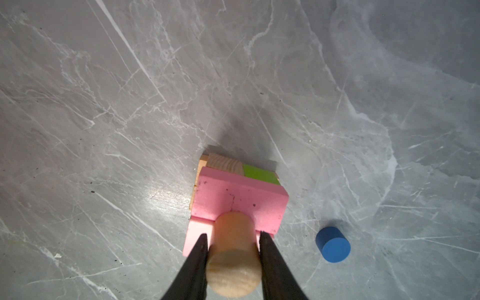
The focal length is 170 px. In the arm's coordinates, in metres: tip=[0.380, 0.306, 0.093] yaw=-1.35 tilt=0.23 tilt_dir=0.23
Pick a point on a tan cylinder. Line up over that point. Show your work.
Tan cylinder: pixel (234, 267)
Spot straight below the gripper: (232, 241)
Error right in the picture ≈ 0.001 m
Error up in the picture ≈ 0.000 m
Picture right, in the arm's axes = (cos(yaw), sin(yaw)) = (cos(-1.35), sin(-1.35)) = (0.219, -0.976)
Picture up, in the arm's axes = (-sin(yaw), cos(yaw)) = (0.976, 0.219)
Move = error right × picture right + error up × picture up = 0.001 × (0.219, -0.976) + 0.000 × (0.976, 0.219) = (0.000, -0.001) m
New position = tip + move = (0.380, 0.306) + (0.000, -0.001) = (0.380, 0.305) m
Distance to move = √(0.000² + (-0.001)²) = 0.001 m
Lined up before the move (within 0.02 m)? 0.001 < 0.02, so yes
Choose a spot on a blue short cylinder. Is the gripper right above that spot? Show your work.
Blue short cylinder: pixel (332, 243)
Spot straight below the gripper: (232, 241)
Error right in the picture ≈ 0.102 m
Error up in the picture ≈ -0.062 m
Picture right, in the arm's axes = (cos(yaw), sin(yaw)) = (cos(-1.35), sin(-1.35)) = (0.219, -0.976)
Picture up, in the arm's axes = (-sin(yaw), cos(yaw)) = (0.976, 0.219)
Move = error right × picture right + error up × picture up = 0.102 × (0.219, -0.976) + (-0.062) × (0.976, 0.219) = (-0.038, -0.113) m
New position = tip + move = (0.380, 0.306) + (-0.038, -0.113) = (0.342, 0.193) m
Distance to move = √((-0.038)² + (-0.113)²) = 0.119 m
Lined up (within 0.02 m)? 0.119 ≥ 0.02, so no
